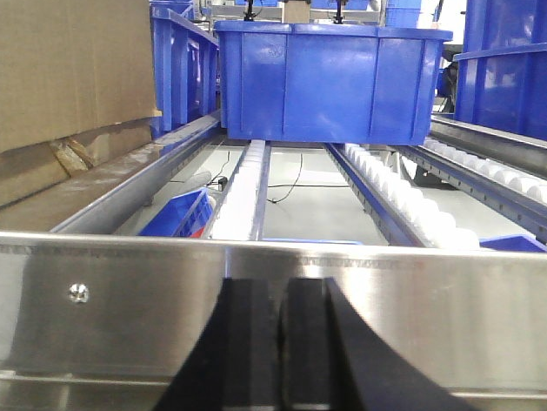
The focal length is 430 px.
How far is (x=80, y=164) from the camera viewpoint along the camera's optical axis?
1.200 feet

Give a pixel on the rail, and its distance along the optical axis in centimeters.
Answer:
[127,300], 20.7 centimeters

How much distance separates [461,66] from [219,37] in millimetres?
553

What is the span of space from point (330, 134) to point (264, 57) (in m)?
0.160

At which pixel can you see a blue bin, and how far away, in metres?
(328, 74), 0.662 metres

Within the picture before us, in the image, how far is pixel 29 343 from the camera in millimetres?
210

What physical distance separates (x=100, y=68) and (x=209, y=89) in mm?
582

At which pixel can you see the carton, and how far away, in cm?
(66, 74), 33.3 cm

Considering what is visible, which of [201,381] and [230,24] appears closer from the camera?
[201,381]

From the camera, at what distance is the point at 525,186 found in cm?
45.9

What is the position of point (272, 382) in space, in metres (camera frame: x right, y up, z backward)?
(0.000, -0.030, -0.074)

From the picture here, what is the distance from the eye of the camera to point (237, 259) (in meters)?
0.207

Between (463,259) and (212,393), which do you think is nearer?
(212,393)

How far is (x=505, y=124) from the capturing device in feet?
2.621

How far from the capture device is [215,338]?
0.089 m

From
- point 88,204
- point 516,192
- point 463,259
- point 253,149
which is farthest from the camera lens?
point 253,149

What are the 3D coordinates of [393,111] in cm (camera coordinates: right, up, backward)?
(19.4, 15.3, -69.1)

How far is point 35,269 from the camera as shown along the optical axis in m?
0.205

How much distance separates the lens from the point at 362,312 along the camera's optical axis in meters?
0.212

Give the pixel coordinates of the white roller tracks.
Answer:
[406,200]

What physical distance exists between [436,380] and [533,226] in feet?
0.899
